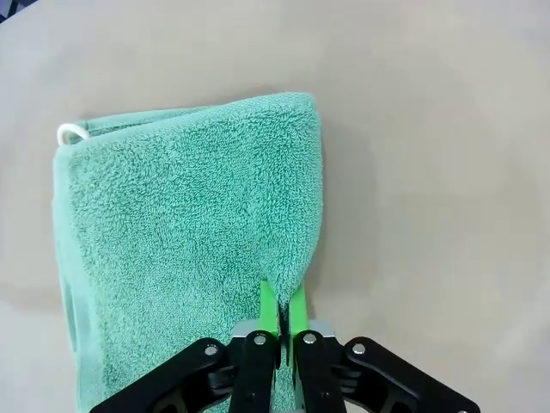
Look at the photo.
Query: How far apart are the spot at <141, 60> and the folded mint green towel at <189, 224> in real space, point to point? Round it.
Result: Between the spot at <141, 60> and the folded mint green towel at <189, 224>, the distance is 11 centimeters.
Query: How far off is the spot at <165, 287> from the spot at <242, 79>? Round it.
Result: A straight line from the spot at <242, 79> to the spot at <165, 287> would be 12 centimeters long.
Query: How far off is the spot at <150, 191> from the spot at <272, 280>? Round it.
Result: The spot at <272, 280> and the spot at <150, 191> sit about 7 centimeters from each other.
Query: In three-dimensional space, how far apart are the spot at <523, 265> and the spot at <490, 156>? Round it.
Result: A string stretched from the spot at <523, 265> to the spot at <490, 156> would measure 8 centimeters.
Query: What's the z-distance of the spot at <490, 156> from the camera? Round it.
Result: From the lens, the spot at <490, 156> is about 16 centimeters away.
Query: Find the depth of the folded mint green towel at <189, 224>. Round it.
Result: The camera sees the folded mint green towel at <189, 224> at a depth of 15 centimeters.
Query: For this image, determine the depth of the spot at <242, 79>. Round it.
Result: The spot at <242, 79> lies at roughly 16 centimeters from the camera.
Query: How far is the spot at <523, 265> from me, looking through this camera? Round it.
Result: The image puts the spot at <523, 265> at a depth of 16 centimeters.
